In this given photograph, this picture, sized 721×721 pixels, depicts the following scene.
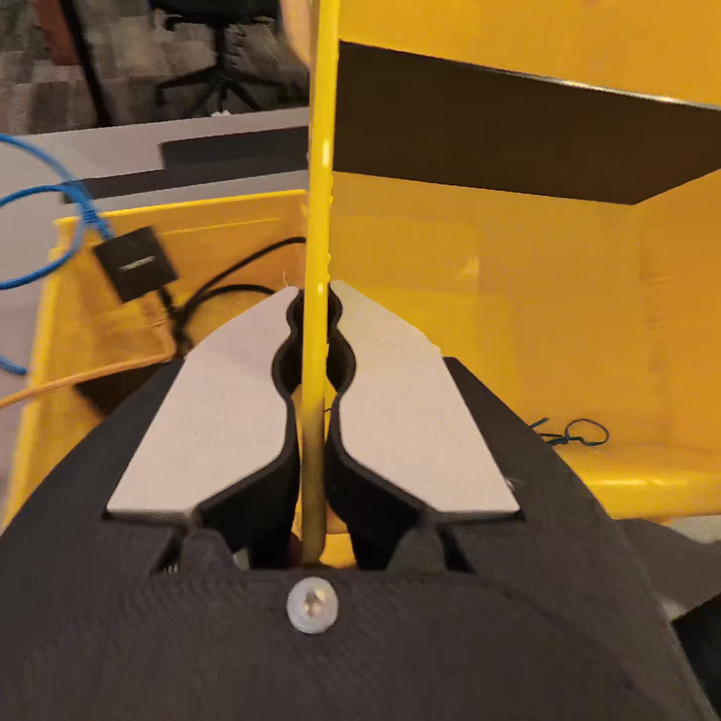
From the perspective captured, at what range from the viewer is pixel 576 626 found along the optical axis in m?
0.057

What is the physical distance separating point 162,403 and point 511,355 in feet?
0.583

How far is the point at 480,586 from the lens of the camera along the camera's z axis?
5.6 cm

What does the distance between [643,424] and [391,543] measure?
206 millimetres

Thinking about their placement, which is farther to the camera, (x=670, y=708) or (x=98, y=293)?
(x=98, y=293)

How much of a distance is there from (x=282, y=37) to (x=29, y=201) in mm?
2741

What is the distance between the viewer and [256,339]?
9.7cm

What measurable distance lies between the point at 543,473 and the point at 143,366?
0.899 ft

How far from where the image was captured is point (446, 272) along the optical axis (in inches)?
8.10

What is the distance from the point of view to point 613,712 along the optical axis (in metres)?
0.048

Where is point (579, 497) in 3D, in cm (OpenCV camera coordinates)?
(3.4, 2.1, 7.2)

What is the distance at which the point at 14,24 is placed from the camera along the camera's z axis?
218.3 centimetres

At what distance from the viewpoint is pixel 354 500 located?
74mm

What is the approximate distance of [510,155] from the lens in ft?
0.603

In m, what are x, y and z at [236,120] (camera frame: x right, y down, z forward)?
(-0.202, -0.391, 0.608)

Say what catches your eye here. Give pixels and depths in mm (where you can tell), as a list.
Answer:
- orange cord (55, 384)
- black divider (541, 136): 172 mm
- small teal twist tie (578, 434)
- black switch (134, 264): 320 mm
- office chair (217, 4): 1323 mm
- yellow bin (568, 307): 222 mm
